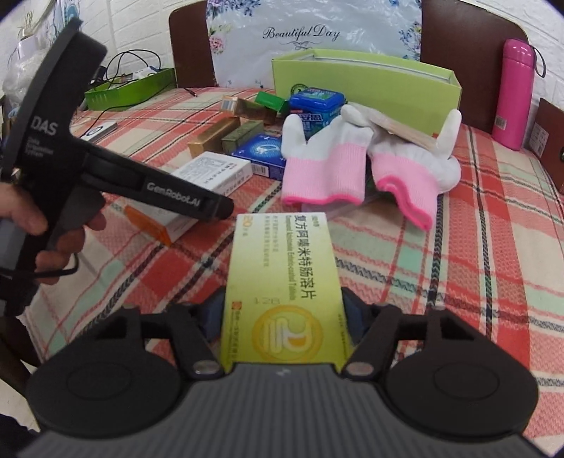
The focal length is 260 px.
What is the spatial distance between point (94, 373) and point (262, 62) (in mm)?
623

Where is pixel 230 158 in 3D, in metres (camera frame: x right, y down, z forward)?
(-0.054, -0.073, 0.257)

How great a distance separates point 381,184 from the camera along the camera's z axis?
186mm

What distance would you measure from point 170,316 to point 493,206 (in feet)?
1.00

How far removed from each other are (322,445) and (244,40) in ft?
2.15

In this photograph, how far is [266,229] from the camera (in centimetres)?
16.4

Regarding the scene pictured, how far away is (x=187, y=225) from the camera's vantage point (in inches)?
8.24

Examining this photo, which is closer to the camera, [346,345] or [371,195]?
[346,345]

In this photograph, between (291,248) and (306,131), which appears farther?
(306,131)

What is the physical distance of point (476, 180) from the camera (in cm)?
24.9

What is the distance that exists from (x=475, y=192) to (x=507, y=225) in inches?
2.18

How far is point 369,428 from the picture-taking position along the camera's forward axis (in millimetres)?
37

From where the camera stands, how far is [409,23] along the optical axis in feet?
1.03

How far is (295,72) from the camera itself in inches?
13.39

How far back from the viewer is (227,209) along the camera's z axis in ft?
0.56

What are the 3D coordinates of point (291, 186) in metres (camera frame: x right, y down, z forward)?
(0.007, -0.036, 0.216)

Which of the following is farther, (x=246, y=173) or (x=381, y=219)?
(x=246, y=173)

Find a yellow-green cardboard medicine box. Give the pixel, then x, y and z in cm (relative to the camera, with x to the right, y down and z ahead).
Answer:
(282,278), at (0.0, 2.5, 13.6)
